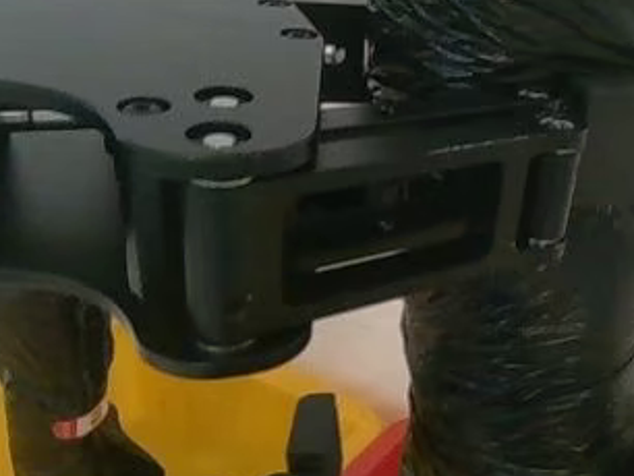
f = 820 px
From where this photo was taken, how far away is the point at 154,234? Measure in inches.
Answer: roughly 3.6 inches
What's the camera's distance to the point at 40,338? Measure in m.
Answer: roughly 0.330 metres
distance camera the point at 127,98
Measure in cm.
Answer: roughly 9.5 centimetres
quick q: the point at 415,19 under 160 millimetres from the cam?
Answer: yep
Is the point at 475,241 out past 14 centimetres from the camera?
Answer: nope
